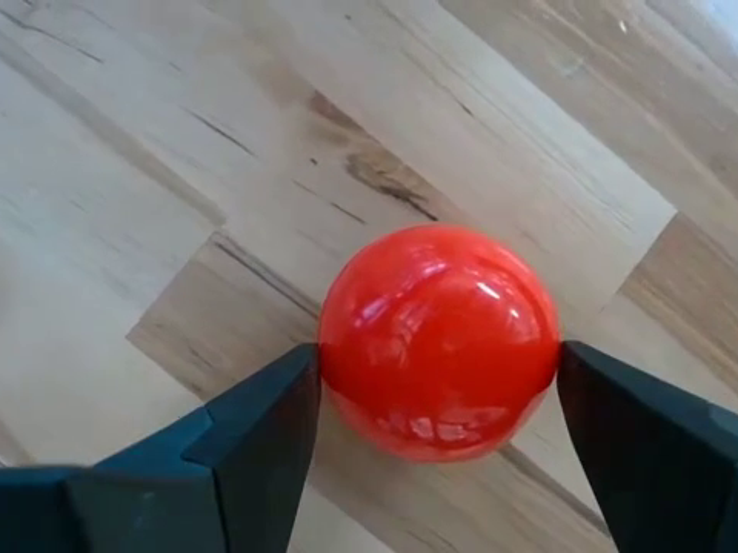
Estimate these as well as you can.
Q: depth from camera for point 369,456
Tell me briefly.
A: By my estimate, point 369,456 is 140 millimeters from the camera.
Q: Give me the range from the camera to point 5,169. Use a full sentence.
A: The estimated depth of point 5,169 from the camera is 139 millimeters.
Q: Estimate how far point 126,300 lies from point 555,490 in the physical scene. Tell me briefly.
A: Point 555,490 and point 126,300 are 132 millimeters apart.
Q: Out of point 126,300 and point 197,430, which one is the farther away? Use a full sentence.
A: In this photo, of point 126,300 and point 197,430, the more distant one is point 126,300.
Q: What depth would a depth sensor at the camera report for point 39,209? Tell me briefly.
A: Point 39,209 appears at a camera distance of 139 millimeters.
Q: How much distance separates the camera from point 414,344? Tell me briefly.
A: The camera is separated from point 414,344 by 100 millimeters.
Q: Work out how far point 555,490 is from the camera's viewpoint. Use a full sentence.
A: From the viewpoint of this photo, point 555,490 is 140 millimeters away.
